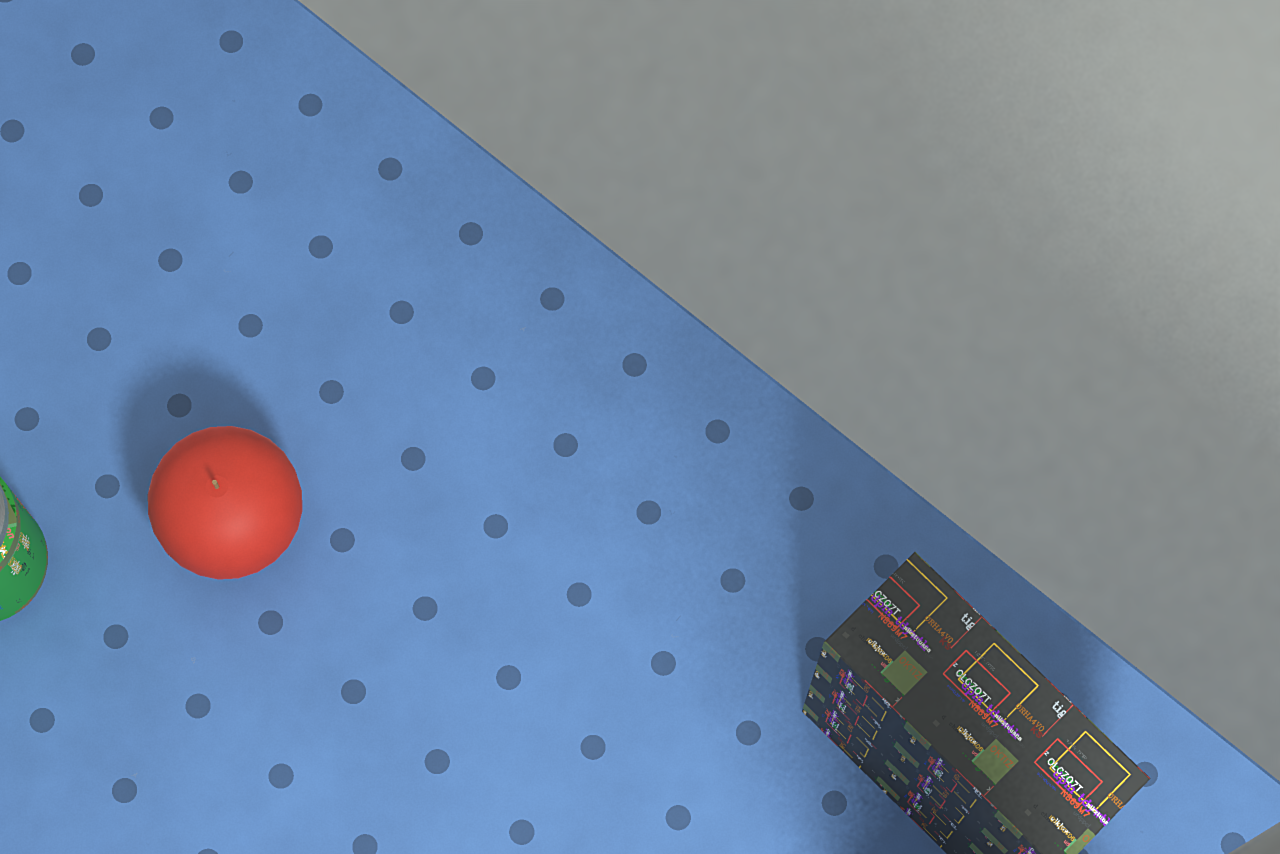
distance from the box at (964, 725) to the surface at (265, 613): 0.42 metres.
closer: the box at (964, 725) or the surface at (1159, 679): The box at (964, 725).
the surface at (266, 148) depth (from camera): 1.87 metres.
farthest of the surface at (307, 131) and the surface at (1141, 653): The surface at (1141, 653).
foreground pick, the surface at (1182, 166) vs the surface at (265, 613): The surface at (265, 613).
